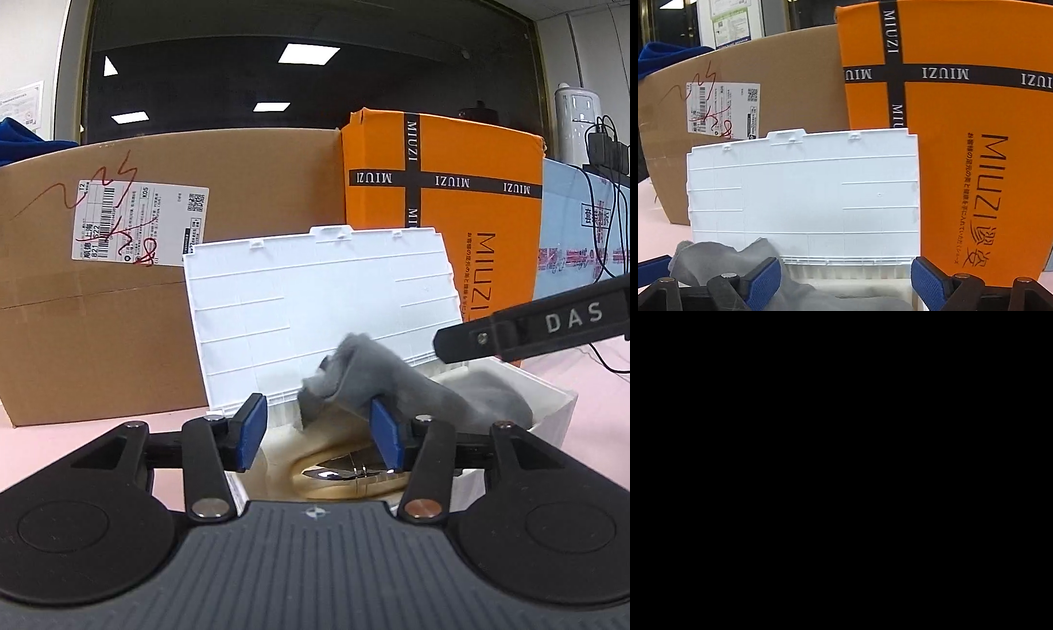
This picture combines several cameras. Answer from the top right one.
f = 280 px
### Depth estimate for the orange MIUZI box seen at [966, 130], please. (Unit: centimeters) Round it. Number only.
21

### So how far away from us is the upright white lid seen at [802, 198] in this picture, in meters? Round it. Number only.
0.22

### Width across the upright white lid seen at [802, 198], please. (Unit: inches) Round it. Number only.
4

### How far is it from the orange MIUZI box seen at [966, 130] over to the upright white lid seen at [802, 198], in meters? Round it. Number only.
0.14

